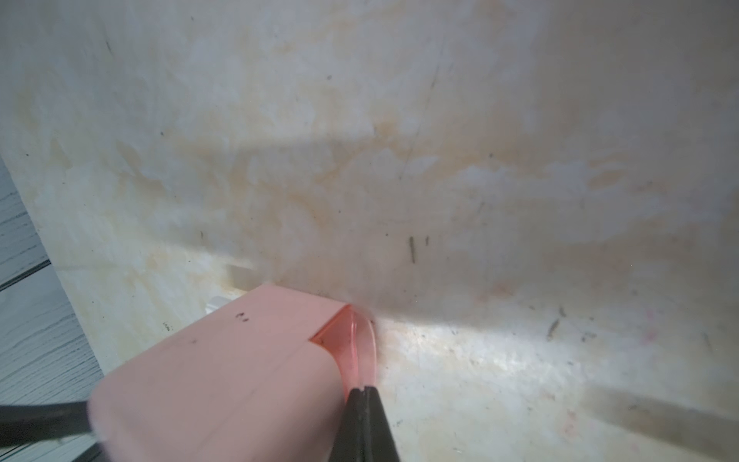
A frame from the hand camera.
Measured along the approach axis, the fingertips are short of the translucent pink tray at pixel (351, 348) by 0.023 metres.
